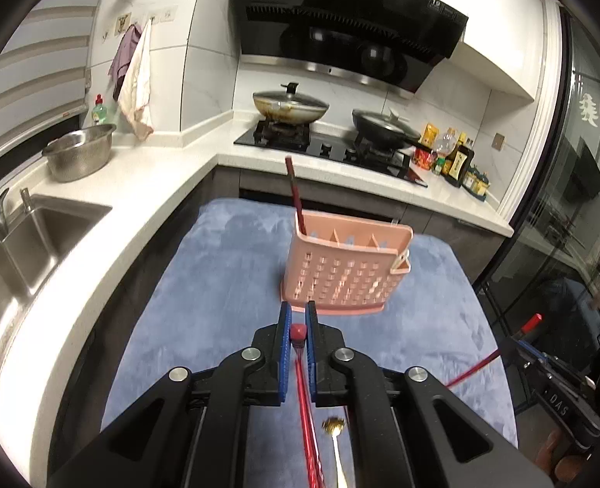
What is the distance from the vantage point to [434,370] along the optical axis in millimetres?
315

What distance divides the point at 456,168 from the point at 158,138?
4.287ft

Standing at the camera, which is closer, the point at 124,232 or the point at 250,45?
the point at 124,232

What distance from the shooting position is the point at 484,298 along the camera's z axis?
3.568 feet

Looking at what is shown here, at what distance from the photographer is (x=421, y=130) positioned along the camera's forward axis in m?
1.12

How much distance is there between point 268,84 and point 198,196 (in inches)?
31.76

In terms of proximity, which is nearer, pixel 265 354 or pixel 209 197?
pixel 265 354

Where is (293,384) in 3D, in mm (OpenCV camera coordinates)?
(-8, 187, 279)

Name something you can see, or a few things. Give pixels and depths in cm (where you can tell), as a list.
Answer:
- blue cloth-covered table (228, 273): 40.5 cm
- pink perforated utensil holder (345, 267): 31.2 cm
- gold spoon (334, 432): 22.4 cm
- sink (38, 235)
- steel colander (78, 151)
- white L-shaped counter (142, 180): 48.3 cm

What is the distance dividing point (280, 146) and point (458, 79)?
114.9 centimetres

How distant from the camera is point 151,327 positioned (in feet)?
0.96

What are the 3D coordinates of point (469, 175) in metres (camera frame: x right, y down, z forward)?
(0.943, -0.382, 1.037)

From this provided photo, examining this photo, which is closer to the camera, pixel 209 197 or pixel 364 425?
pixel 364 425

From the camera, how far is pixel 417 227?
0.85 m

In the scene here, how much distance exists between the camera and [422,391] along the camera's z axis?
0.05 metres

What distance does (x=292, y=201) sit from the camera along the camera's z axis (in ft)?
2.66

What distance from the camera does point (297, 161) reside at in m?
0.73

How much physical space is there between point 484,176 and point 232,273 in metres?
1.30
